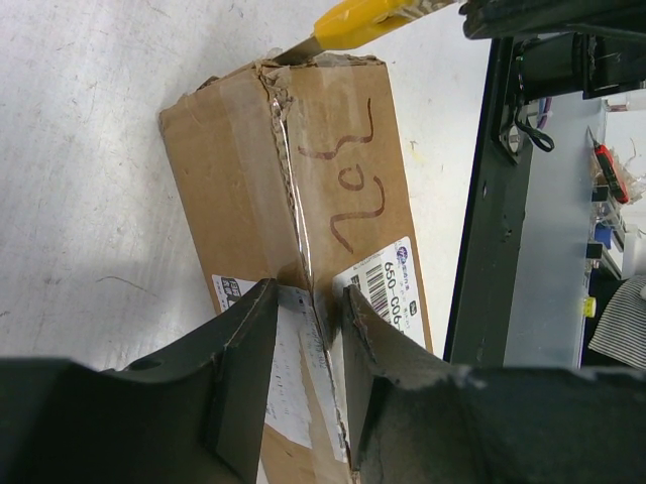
Sweeping a ruler's edge bottom-to-top across the picture, which object does it meet first, the white printed label seen at (385, 276) or the yellow utility knife seen at (355, 22)?
A. the yellow utility knife B. the white printed label
Answer: B. the white printed label
Sorting by position in the frame with the lowest in the image listed first, which of the yellow utility knife seen at (355, 22) or the white printed label seen at (385, 276) comes first?
A. the yellow utility knife B. the white printed label
Answer: B. the white printed label
